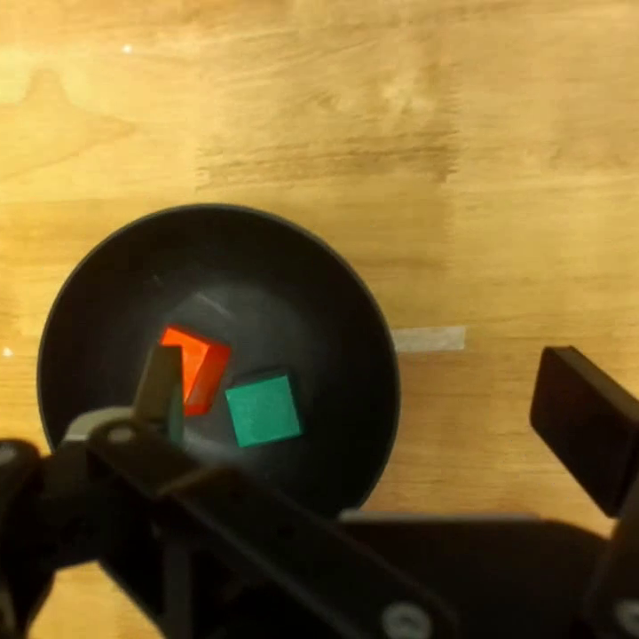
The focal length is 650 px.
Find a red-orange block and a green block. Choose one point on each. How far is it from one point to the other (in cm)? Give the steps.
Red-orange block: at (212, 376), depth ≈ 34.9 cm
Green block: at (264, 410), depth ≈ 33.7 cm
Offset across the image ≈ 3.2 cm
Depth offset = 34.9 − 33.7 = 1.2 cm
Straight-line distance = √(offset across the image² + depth offset²) = √(3.2² + 1.2²) = 3.4 cm
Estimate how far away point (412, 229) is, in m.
0.339
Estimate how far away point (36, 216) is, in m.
0.371
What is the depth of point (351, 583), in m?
0.073
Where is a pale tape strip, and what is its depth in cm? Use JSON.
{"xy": [431, 340], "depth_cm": 34.5}
